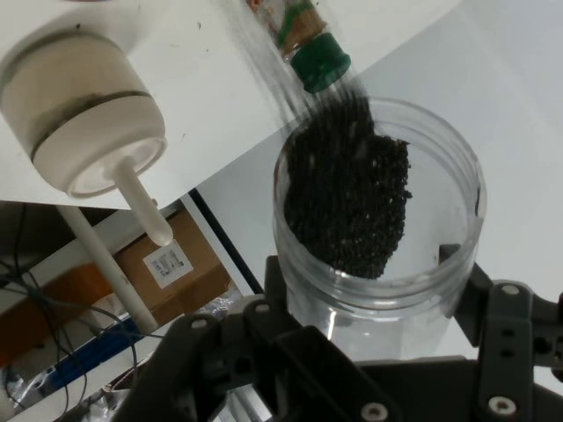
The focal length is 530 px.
depth of the point at (264,321)
Answer:
~0.137 m.
Given the point at (114,276) and the point at (265,76), return the one farther from the camera.
Answer:
The point at (114,276).
depth of the point at (103,258)
Answer:
~1.189 m.
the depth at the point at (108,147)?
Answer:
~0.298 m.
the depth at the point at (486,102)?
Answer:
~1.053 m.
